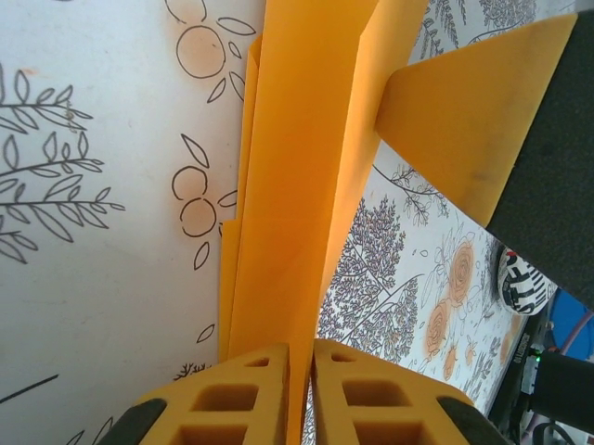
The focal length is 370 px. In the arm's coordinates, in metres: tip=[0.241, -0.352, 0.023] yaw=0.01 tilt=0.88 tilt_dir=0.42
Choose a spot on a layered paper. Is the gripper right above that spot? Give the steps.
Layered paper: pixel (297, 185)
Going straight down, the gripper lands at: (262, 341)
Offset right in the image ≈ -0.005 m, ignoring height (the point only appears right of the landing spot because of the viewpoint)
Offset up in the image ≈ 0.044 m
Image right, in the arm's axes = (cos(yaw), sin(yaw)) = (cos(0.01), sin(0.01)) = (1.000, 0.010)
Image up, in the arm's axes = (-sin(yaw), cos(yaw)) = (-0.010, 1.000)
Move = offset right × image right + offset up × image up = -0.005 × (1.000, 0.010) + 0.044 × (-0.010, 1.000) = (-0.005, 0.044) m
New position = tip + move = (0.241, -0.352) + (-0.005, 0.044) = (0.236, -0.308) m
Distance to move = √((-0.005)² + 0.044²) = 0.044 m
Lined up (within 0.02 m)? 0.044 ≥ 0.02, so no
